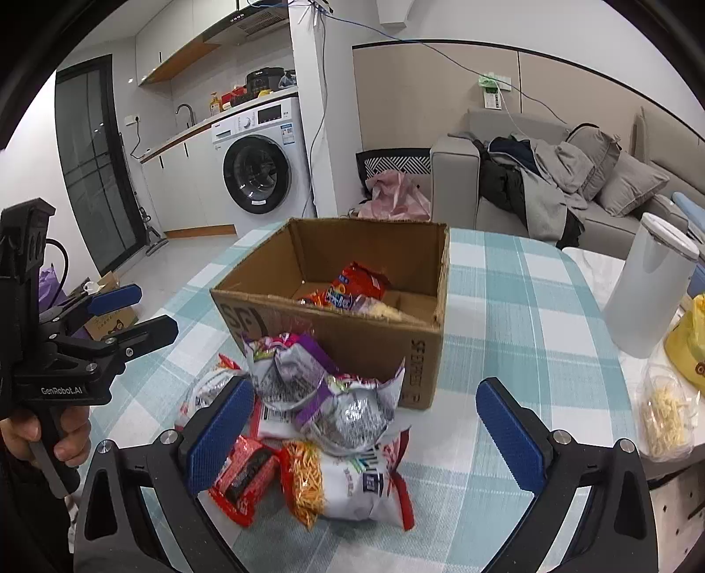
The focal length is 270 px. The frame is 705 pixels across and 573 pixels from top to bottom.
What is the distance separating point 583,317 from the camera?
282 millimetres

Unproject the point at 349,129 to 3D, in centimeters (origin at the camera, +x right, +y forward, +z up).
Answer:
(-9.2, 143.6, 110.0)

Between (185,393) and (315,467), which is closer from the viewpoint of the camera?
(315,467)

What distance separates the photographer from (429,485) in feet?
0.560

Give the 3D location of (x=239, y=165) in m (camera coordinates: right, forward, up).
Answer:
(-0.799, 1.421, 0.893)

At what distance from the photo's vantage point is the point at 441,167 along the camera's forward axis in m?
0.915

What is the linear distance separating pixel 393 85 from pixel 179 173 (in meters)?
1.810

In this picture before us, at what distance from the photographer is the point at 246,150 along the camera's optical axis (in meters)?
1.329

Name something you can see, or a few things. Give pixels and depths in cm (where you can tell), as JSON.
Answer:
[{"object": "white noodle bag", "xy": [348, 476], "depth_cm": 13.9}, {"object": "white cylindrical bin", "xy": [648, 291]}, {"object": "open cardboard box", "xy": [375, 348], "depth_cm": 18.5}, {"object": "clear cracker pack", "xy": [384, 309]}, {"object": "red packet", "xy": [243, 476], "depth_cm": 15.1}, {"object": "red snack bag", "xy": [357, 287], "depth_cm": 27.3}]

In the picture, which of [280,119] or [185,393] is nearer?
[185,393]

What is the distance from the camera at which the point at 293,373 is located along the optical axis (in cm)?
16.6

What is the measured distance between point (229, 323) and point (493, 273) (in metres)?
0.360

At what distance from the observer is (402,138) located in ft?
5.111

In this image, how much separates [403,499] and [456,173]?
1049mm

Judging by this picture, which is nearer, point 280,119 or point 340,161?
point 280,119

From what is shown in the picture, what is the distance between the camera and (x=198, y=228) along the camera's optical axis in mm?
2022

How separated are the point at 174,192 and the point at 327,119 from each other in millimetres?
1647

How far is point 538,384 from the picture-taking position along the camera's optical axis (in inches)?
8.80
